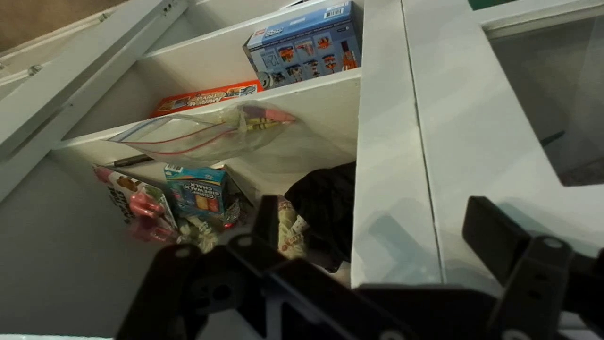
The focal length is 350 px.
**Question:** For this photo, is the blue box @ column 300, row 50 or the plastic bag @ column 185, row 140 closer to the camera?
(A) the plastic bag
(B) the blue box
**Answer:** A

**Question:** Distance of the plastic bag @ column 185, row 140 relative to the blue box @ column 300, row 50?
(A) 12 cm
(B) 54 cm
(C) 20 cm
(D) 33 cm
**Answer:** D

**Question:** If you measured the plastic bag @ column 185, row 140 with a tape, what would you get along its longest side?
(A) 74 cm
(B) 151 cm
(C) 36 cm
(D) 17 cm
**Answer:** D

